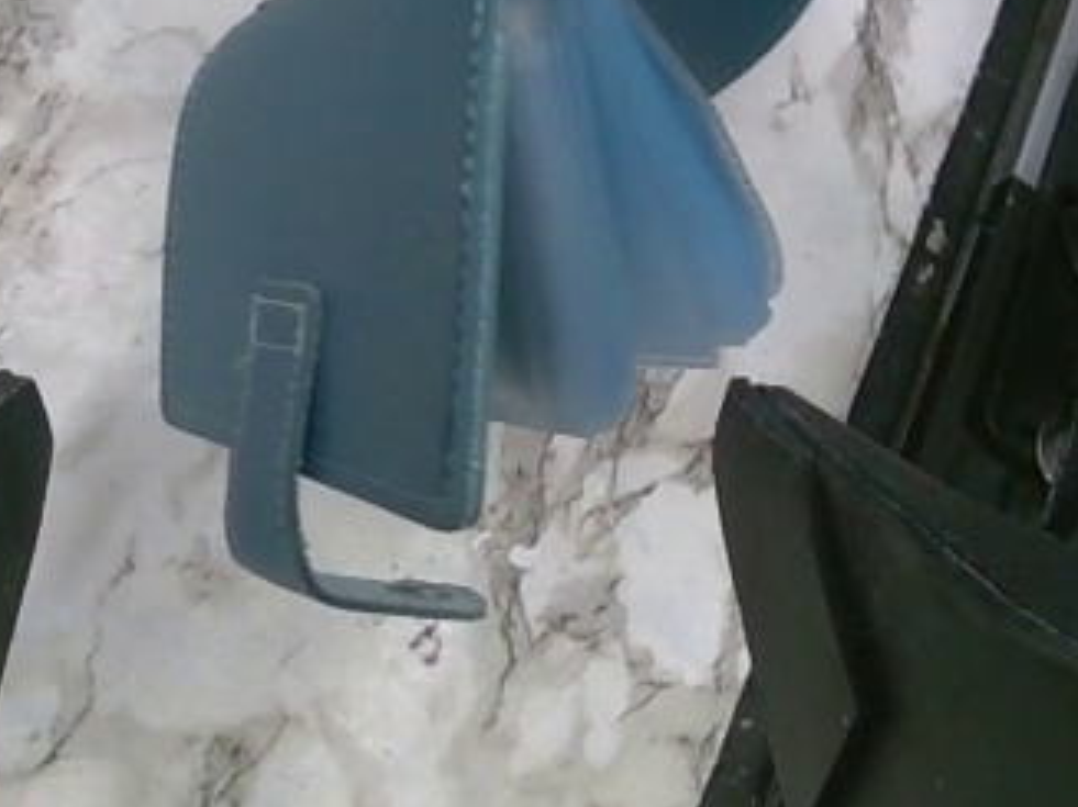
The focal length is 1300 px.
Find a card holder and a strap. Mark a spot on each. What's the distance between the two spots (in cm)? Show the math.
Card holder: pixel (466, 202), depth ≈ 14.7 cm
Strap: pixel (268, 541), depth ≈ 16.6 cm
Difference in the image plane ≈ 4.9 cm
Depth difference = 16.6 − 14.7 = 1.9 cm
Distance = √(difference in the image plane² + depth difference²) = √(4.9² + 1.9²) = 5.3 cm
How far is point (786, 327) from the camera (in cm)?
40.3
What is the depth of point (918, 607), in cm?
9.1
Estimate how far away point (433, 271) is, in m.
0.15
